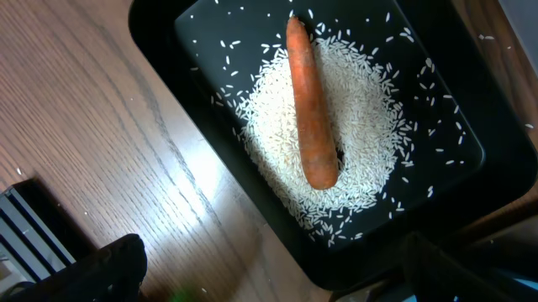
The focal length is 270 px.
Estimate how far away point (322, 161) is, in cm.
20.8
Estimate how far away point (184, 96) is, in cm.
21.2
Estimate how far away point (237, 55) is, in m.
0.224
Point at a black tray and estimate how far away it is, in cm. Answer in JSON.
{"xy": [498, 153], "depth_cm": 21.2}
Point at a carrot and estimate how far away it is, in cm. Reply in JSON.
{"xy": [316, 143], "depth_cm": 20.7}
